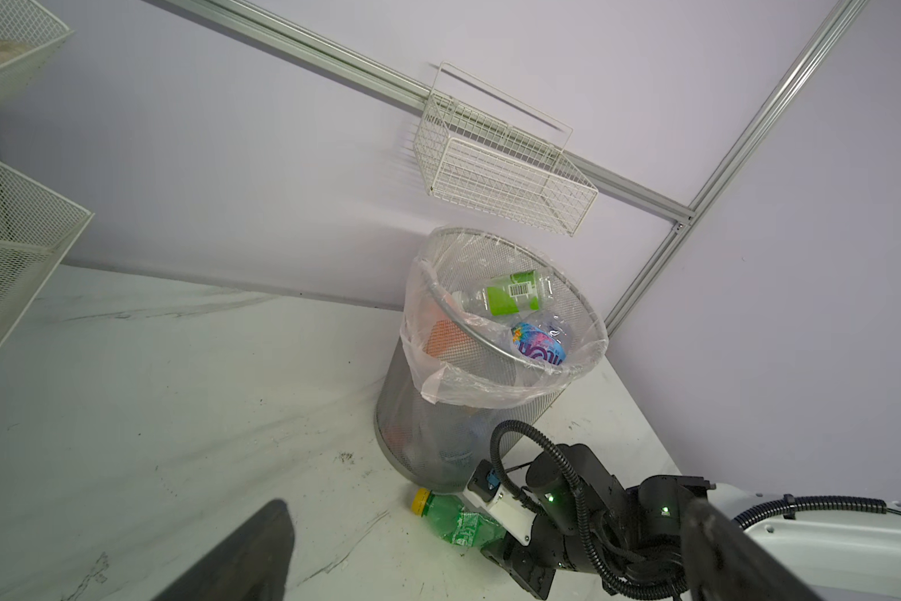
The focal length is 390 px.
Q1. Before grasping the bin at pixel (x=415, y=435), does the gripper need to go left? True or false?
A1. true

Q2. The bin at pixel (x=415, y=435): how far in front of the fingers, along the direction the hand points?
A2. 32.2 cm

